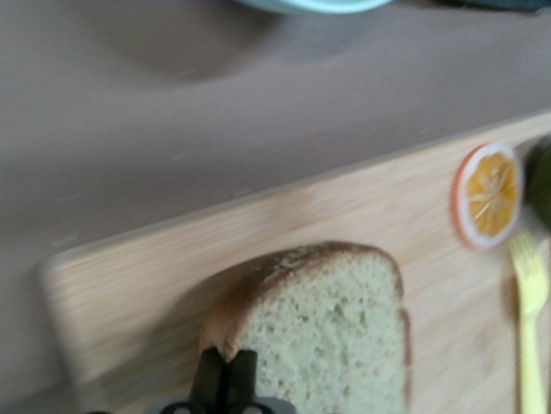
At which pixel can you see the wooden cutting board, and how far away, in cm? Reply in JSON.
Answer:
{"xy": [150, 280], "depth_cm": 17.5}

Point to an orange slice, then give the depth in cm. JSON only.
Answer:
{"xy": [487, 195], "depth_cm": 25.8}

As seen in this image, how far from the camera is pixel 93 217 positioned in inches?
6.92

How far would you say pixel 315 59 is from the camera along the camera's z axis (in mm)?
216

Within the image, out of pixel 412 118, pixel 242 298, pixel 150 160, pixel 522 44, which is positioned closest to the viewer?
pixel 242 298

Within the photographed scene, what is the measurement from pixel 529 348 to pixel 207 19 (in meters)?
0.27

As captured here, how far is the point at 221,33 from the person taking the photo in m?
0.19

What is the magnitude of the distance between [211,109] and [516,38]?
205 millimetres

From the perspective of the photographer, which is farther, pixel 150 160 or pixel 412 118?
pixel 412 118

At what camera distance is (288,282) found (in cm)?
16.8

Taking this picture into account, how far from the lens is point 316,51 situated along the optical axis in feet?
0.71

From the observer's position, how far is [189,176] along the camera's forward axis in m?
0.19

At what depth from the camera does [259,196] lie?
0.654 ft

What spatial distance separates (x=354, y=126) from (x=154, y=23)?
0.346 feet

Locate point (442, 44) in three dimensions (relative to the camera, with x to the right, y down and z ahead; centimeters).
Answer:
(9.1, -8.8, 25.6)

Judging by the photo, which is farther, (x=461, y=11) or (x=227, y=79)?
(x=461, y=11)

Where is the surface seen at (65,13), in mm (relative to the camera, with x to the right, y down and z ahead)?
(-74, -68, 163)

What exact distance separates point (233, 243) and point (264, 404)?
2.94 inches

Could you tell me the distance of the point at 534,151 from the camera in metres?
0.28
